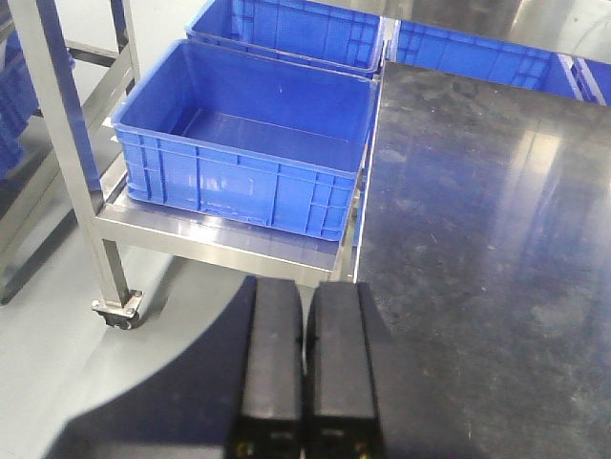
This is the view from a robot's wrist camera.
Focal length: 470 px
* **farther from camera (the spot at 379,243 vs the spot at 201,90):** The spot at 201,90.
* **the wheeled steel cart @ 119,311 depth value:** 108.9 centimeters.
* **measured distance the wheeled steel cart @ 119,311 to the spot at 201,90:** 53.9 centimeters.
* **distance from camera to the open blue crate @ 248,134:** 107.0 centimeters.
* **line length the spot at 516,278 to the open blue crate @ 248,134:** 81.1 centimeters.
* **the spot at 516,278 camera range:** 33.3 centimeters.
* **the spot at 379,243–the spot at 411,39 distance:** 81.7 centimeters.
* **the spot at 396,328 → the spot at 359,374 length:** 22.0 centimeters.
